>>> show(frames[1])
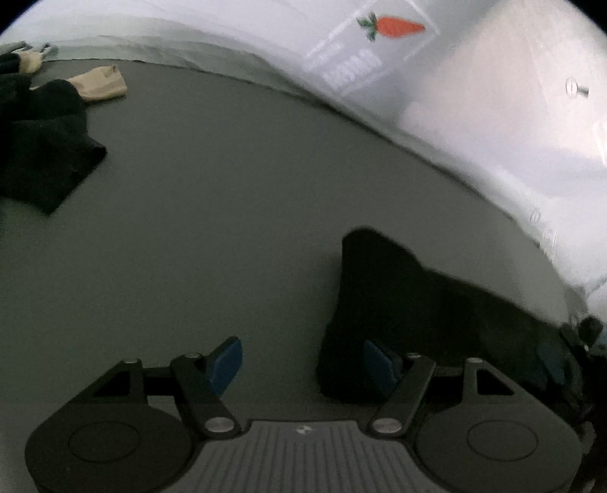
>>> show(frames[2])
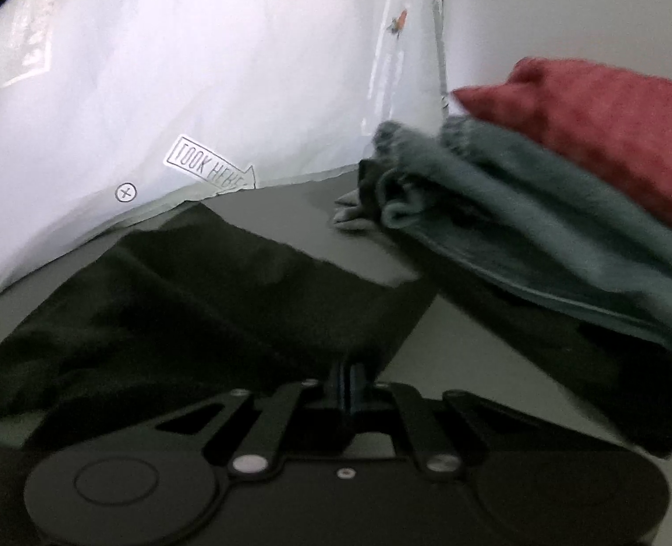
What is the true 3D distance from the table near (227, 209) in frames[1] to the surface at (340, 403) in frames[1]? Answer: 163 millimeters
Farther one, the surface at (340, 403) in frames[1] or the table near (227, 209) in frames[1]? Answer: The table near (227, 209) in frames[1]
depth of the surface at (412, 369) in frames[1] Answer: 86 millimeters
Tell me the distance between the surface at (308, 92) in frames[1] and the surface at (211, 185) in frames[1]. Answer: 208 millimeters
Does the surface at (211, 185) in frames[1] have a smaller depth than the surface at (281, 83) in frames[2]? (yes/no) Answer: Yes
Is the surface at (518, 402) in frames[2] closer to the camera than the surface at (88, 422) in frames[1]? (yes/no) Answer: No
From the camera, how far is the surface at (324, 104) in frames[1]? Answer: 323 millimeters
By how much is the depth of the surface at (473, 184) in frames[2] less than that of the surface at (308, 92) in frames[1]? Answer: 152 millimeters
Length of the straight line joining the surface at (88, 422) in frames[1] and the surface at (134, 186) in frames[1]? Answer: 189 millimeters
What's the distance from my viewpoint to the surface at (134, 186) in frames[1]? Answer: 186 millimeters
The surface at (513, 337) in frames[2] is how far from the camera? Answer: 198 millimeters
